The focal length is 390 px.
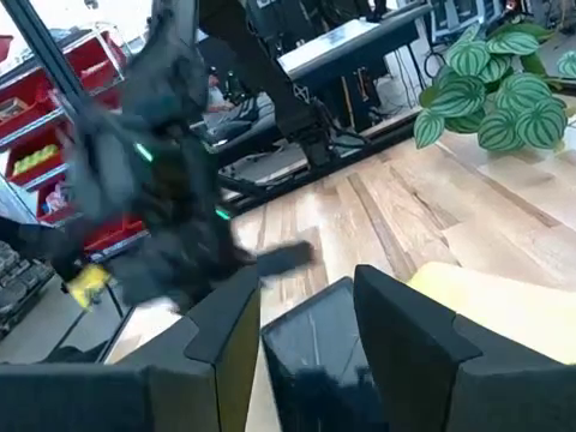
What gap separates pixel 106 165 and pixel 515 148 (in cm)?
46.2

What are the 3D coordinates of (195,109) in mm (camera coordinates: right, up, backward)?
(-75, 85, -311)

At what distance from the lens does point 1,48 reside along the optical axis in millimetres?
2688

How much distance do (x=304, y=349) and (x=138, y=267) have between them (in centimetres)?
16.7

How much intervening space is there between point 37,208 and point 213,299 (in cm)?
364.7

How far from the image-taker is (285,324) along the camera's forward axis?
0.40 m

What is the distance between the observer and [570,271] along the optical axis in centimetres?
30.5

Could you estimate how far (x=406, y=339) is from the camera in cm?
7.6

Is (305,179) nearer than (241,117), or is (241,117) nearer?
(305,179)

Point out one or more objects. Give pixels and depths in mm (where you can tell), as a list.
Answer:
- cloth (527,318)
- tablet (312,342): 358 mm

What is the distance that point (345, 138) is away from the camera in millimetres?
780

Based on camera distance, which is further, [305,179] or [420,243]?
[305,179]

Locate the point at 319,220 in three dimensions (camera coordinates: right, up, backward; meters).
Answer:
(0.047, -0.006, -0.590)

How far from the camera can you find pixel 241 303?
0.259 ft

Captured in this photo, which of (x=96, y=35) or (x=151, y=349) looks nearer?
(x=151, y=349)

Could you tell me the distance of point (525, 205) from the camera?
1.315 ft

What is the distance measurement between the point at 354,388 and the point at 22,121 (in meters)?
3.35

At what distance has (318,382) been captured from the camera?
0.31 meters
